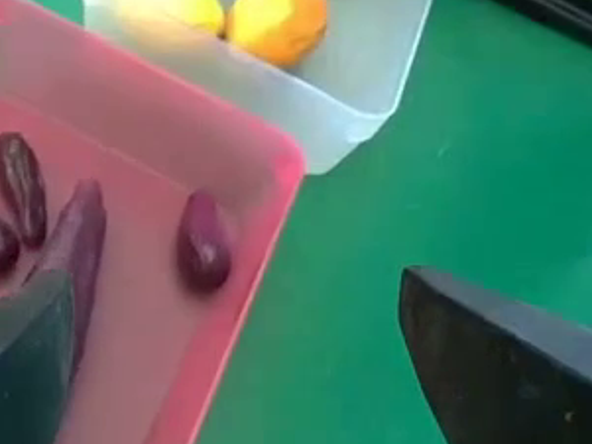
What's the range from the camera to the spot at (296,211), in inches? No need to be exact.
15 inches, roughly.

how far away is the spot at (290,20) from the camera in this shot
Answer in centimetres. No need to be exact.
The camera is 38 centimetres from the spot at (290,20).

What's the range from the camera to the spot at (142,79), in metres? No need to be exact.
0.30 metres or so.

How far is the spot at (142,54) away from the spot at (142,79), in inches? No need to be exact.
Approximately 2 inches.

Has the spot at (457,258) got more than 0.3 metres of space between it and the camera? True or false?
True.

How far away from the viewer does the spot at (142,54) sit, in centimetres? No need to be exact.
Approximately 35 centimetres.

